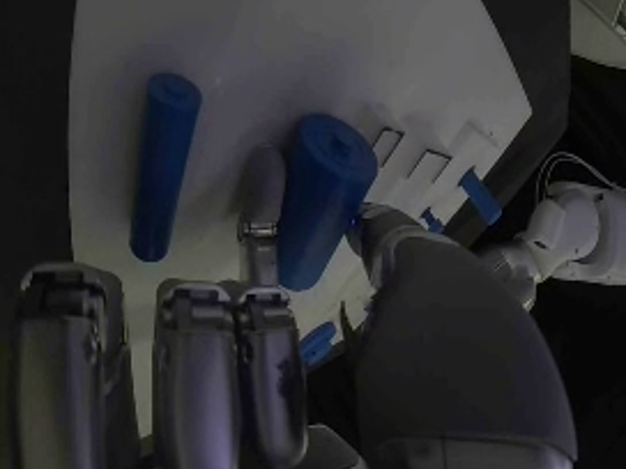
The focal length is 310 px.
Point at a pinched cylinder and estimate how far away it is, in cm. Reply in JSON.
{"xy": [321, 194], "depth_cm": 10.2}
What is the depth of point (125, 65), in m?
0.065
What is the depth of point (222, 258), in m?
0.144
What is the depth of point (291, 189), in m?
0.108
